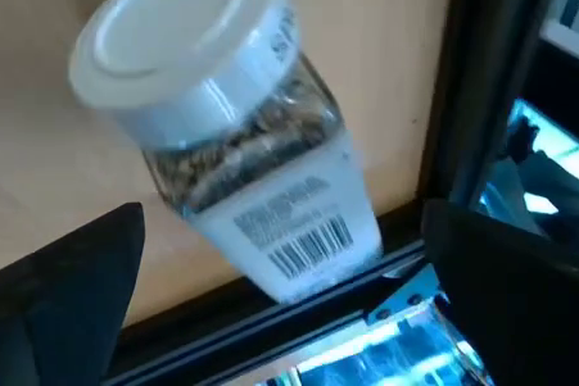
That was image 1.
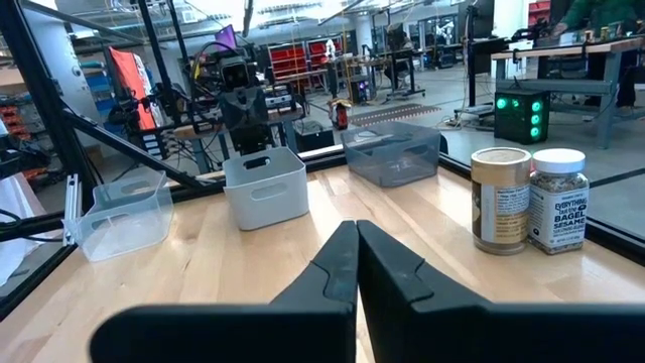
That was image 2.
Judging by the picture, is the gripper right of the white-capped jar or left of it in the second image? left
